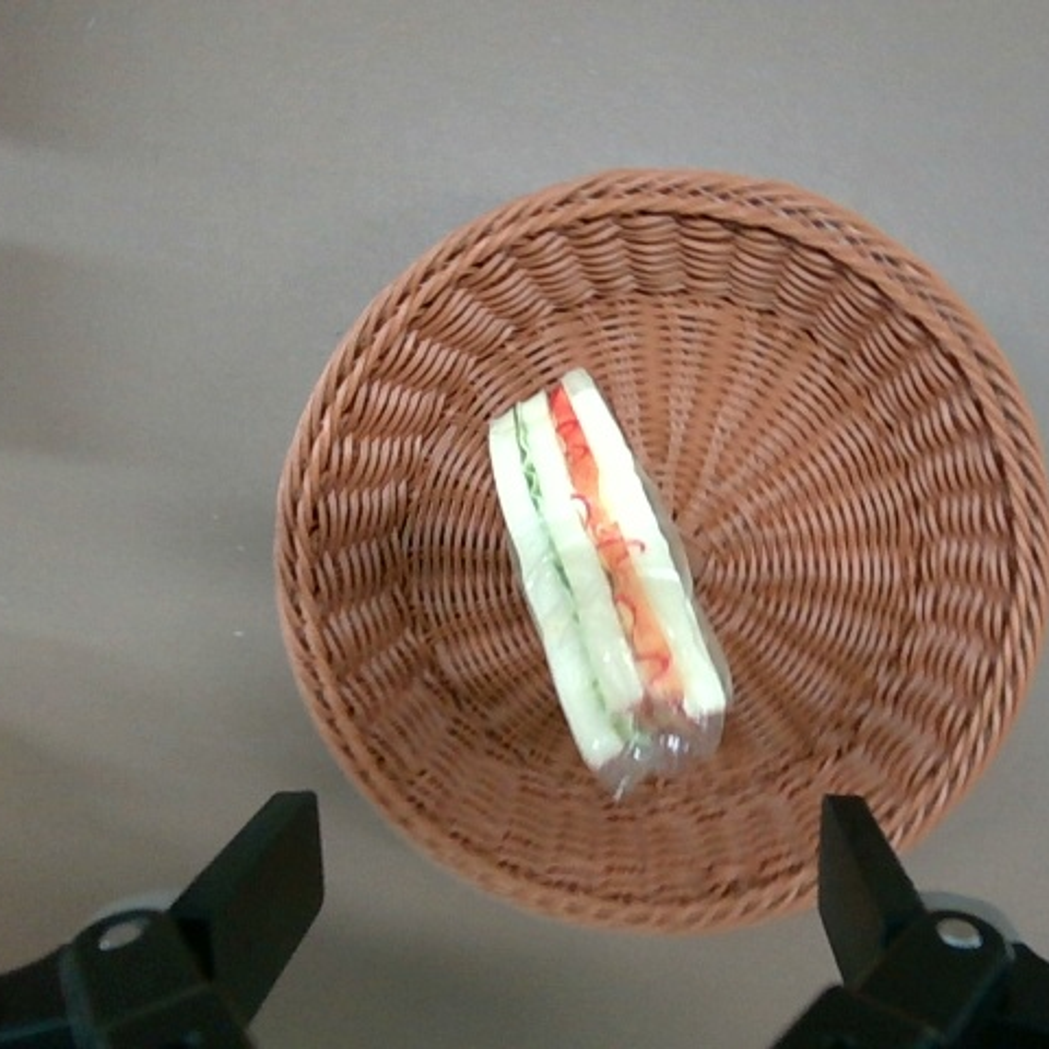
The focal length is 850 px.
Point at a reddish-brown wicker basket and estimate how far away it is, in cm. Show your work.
Location: (824, 420)
Endpoints: (664, 171), (664, 929)
Size in the image = 929 - 171 = 758 px
Actual size ≈ 28.8 cm
Distance from the camera = focal length * actual size / size in the image = 850 * 28.8 / 758 = 32.3 cm
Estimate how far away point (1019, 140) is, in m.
0.347
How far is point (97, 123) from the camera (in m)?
0.339
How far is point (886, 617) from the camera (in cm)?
36.1
